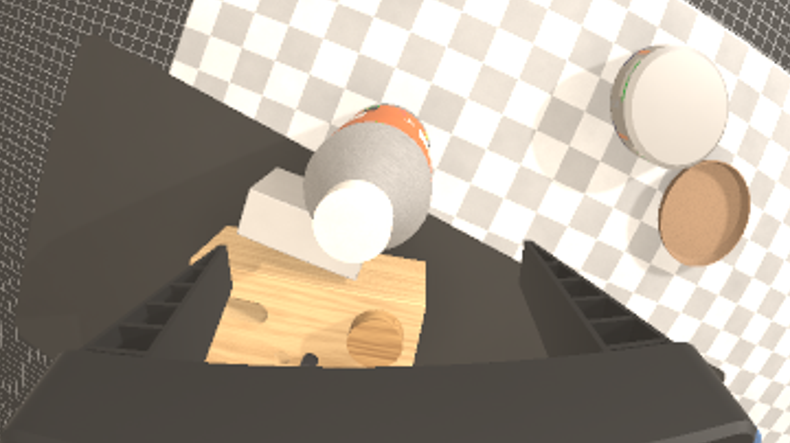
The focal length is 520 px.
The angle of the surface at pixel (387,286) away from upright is 0°.
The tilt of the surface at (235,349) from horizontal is 0°.
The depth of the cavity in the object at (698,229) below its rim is 1 centimetre.
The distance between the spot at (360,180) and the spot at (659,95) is 22 centimetres.
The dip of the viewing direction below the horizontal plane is 71°.
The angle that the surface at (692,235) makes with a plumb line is 90°.
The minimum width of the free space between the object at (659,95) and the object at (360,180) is 13 centimetres.
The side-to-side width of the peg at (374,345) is 3 centimetres.
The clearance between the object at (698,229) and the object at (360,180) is 18 centimetres.
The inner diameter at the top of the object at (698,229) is 8 centimetres.
